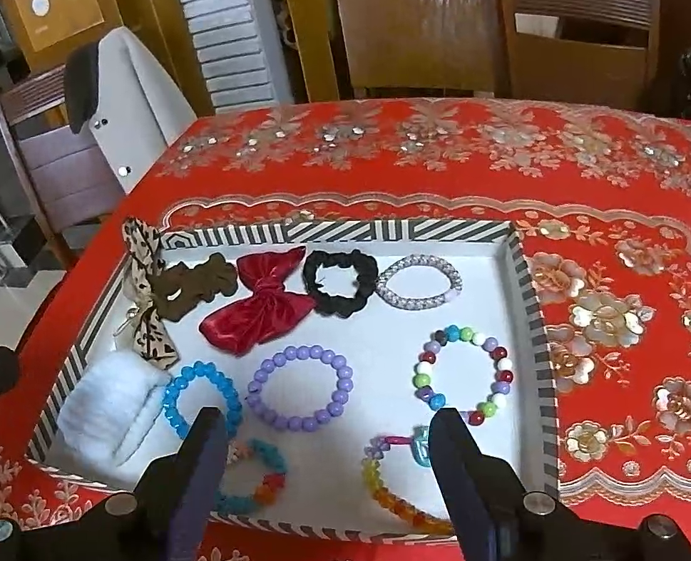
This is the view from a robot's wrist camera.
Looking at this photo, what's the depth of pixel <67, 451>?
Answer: ~25.4 centimetres
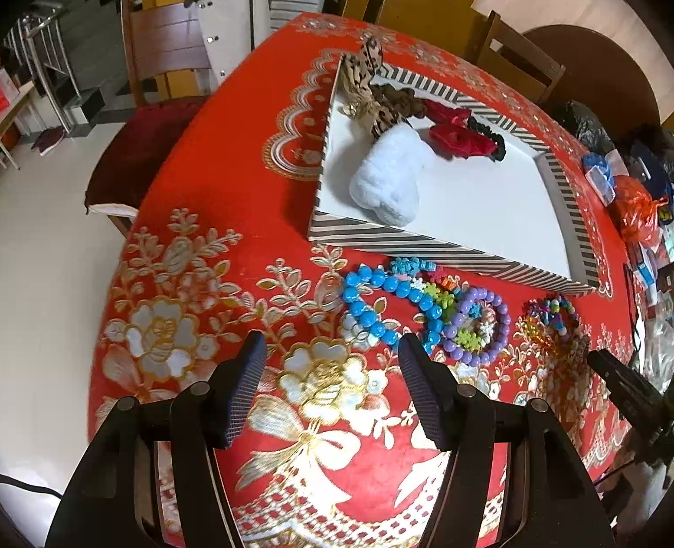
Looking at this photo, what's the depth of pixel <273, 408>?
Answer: ~13.5 centimetres
